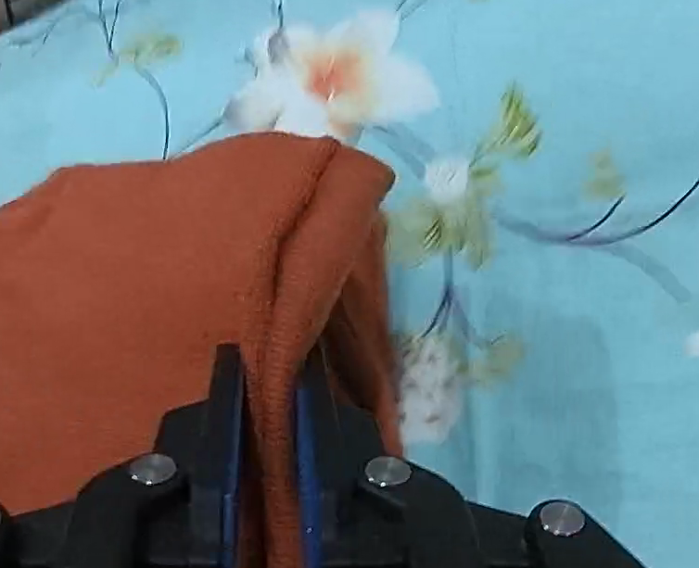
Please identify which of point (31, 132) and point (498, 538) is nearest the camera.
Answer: point (498, 538)
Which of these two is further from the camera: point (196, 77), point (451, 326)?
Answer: Point (196, 77) is deeper.
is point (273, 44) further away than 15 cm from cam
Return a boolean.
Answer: true
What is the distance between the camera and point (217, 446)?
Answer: It's about 8.6 cm away.
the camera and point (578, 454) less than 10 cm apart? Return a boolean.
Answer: false
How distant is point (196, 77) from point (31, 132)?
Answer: 14.0 cm or so.
